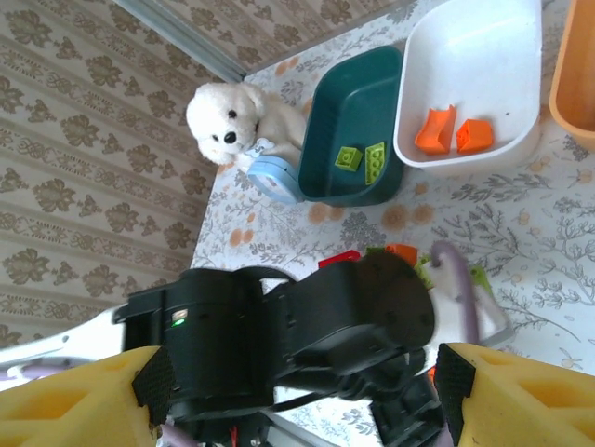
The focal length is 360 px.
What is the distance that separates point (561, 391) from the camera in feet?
0.23

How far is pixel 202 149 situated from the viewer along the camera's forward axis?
62.5cm

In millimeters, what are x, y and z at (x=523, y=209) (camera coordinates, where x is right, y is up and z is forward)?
(250, 16, 402)

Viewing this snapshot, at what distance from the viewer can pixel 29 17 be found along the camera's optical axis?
0.67 meters

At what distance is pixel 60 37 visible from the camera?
0.71 meters

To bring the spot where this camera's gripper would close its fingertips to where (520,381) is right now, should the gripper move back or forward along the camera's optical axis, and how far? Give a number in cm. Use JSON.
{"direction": "back", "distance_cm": 2.4}

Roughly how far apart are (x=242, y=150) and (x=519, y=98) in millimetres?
394

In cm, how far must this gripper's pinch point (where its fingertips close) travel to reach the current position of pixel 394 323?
10.0

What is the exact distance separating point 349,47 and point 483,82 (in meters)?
0.30

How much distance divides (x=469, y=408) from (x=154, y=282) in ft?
2.83

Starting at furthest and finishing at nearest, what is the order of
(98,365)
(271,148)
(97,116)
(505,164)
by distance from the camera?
(97,116)
(271,148)
(505,164)
(98,365)

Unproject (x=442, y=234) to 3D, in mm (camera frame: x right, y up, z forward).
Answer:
(179, -14, 456)

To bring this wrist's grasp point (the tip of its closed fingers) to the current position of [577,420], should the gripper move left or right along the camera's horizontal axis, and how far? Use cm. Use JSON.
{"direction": "right", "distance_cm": 4.3}

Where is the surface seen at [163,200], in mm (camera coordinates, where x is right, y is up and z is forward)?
(-326, 53, 860)

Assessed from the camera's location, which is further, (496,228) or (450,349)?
(496,228)

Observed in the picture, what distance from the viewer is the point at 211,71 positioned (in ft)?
3.12

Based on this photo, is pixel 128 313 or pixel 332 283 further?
pixel 128 313

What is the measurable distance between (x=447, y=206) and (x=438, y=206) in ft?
0.04

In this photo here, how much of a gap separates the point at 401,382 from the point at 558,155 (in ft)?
1.05

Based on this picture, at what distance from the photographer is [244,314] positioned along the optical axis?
0.22m

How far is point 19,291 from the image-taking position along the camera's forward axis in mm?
661

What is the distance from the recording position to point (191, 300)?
0.676 ft

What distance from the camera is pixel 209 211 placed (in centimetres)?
85.2

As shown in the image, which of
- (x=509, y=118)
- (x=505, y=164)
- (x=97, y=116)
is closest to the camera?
(x=505, y=164)

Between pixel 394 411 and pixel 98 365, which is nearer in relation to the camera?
pixel 98 365

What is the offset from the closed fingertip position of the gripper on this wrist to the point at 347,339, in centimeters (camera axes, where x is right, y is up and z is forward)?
(2.3, -2.4, 9.2)

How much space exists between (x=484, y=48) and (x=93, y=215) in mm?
764
